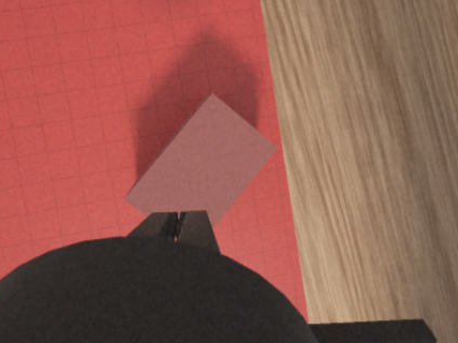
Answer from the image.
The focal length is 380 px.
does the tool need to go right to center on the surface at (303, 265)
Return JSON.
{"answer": true}
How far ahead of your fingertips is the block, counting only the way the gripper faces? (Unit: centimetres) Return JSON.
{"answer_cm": 6.6}
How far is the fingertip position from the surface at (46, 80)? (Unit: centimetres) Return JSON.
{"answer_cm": 15.3}
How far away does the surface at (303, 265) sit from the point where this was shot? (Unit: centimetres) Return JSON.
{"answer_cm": 25.9}
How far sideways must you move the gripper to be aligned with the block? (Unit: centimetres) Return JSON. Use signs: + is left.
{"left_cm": -0.5}
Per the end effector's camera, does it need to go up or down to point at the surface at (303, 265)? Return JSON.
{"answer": "down"}
